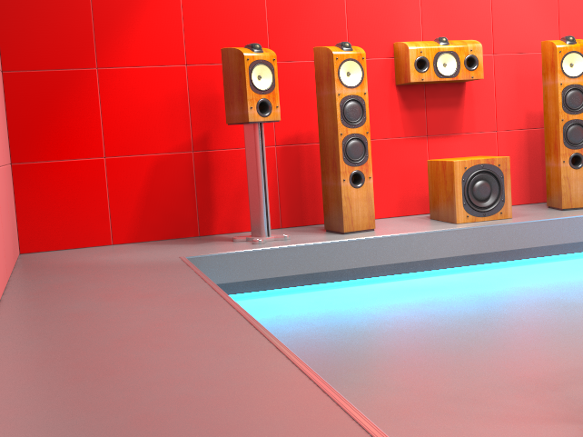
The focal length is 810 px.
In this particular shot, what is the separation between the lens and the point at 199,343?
7.39ft

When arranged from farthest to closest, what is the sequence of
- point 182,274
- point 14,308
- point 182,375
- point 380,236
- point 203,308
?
point 380,236, point 182,274, point 14,308, point 203,308, point 182,375

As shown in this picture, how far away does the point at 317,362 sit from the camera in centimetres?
288

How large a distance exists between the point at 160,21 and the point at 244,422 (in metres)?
3.43

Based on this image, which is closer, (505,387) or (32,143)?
(505,387)

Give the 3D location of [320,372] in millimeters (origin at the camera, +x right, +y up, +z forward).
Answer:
(98, -525, 2758)

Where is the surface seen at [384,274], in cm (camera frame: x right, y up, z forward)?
(52, -31, 447)

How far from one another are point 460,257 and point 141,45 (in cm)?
218

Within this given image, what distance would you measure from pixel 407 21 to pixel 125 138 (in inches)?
74.2

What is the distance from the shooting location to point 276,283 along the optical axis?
4302 millimetres

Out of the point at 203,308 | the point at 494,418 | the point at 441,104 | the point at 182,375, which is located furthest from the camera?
the point at 441,104

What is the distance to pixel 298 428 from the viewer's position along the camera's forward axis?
5.09ft

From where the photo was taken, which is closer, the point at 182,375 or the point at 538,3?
the point at 182,375

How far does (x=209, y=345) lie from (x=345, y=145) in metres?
2.33

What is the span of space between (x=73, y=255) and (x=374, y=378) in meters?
2.21

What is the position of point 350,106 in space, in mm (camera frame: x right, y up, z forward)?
(319, 607, 4364)

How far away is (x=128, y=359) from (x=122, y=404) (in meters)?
0.38

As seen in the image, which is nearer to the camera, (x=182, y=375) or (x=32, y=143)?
(x=182, y=375)

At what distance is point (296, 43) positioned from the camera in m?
4.83

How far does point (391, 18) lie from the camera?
4.98 m

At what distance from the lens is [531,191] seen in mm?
5346

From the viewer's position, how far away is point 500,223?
441cm

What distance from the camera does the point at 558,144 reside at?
4826mm
